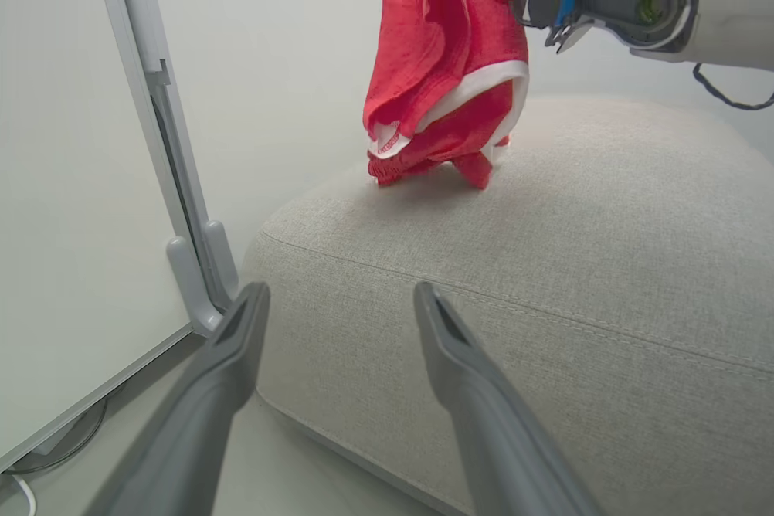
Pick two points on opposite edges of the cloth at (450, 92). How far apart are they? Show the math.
Physical span ≈ 13.0 cm
Opposite edges: (369, 89), (525, 95)
Apparent span = √((525 − 369)² + (95 − 89)²) = 156 px
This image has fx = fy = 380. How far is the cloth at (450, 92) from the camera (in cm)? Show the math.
Depth = focal length × physical span / apparent span = 380 × 13.0 / 156 = 31.7 cm
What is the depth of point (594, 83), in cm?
101.2
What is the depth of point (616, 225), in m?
0.292
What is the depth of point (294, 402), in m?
0.433
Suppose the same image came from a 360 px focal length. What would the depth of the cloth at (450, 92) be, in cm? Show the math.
Depth = focal length × physical span / apparent span = 360 × 13.0 / 156 = 30.0 cm
